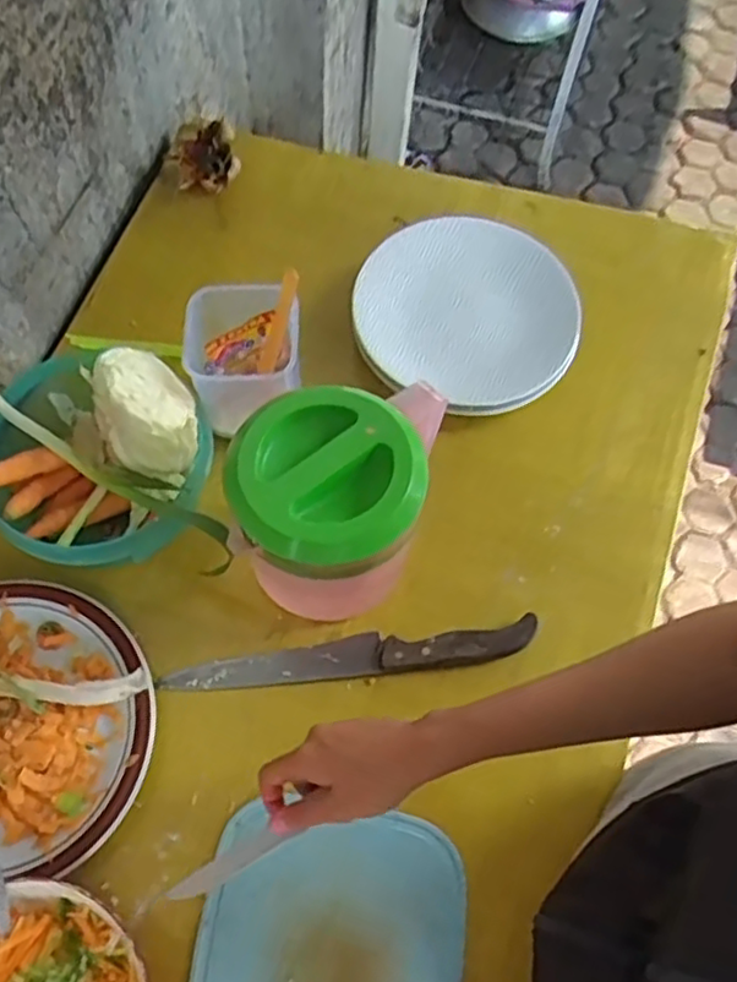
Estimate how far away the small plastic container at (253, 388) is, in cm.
68.2
